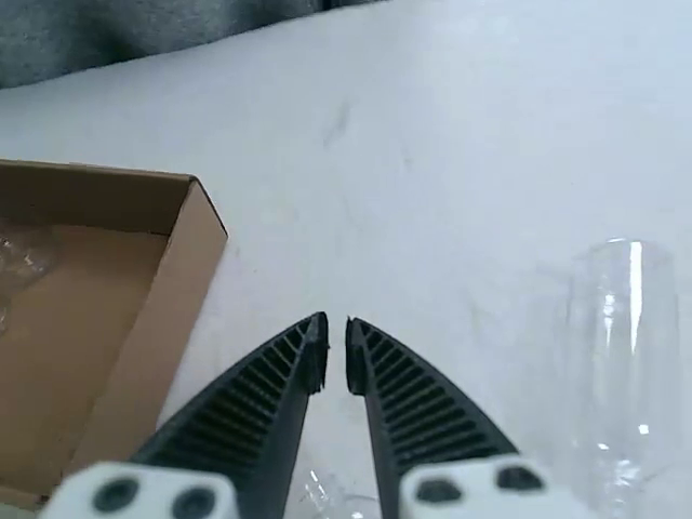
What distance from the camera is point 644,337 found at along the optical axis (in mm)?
229

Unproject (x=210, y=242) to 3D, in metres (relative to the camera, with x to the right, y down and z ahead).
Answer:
(-0.071, -0.006, 0.265)

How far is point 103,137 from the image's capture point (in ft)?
1.155

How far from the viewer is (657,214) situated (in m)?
0.263

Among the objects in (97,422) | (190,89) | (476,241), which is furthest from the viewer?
(190,89)

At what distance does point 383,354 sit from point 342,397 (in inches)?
4.82

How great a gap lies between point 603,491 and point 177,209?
237 mm

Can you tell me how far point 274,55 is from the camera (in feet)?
1.229

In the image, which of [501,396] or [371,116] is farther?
[371,116]

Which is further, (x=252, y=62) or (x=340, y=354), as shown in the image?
(x=252, y=62)

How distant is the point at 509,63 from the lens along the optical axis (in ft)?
1.114

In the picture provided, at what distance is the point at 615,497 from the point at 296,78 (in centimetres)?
31.1

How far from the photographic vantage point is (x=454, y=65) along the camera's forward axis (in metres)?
0.345

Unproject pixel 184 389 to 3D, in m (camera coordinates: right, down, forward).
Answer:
(-0.077, 0.067, 0.243)

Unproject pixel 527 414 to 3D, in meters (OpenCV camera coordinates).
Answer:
(0.082, 0.071, 0.218)

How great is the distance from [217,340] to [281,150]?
133mm

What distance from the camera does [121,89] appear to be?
38.0 centimetres

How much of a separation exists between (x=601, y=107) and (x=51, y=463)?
0.362 meters

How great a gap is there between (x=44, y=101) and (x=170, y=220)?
0.200 metres

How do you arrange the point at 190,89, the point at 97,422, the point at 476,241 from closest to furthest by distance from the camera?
1. the point at 97,422
2. the point at 476,241
3. the point at 190,89

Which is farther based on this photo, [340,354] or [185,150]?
[185,150]

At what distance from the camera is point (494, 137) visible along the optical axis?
30.4 centimetres

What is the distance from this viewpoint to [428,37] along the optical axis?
0.364m
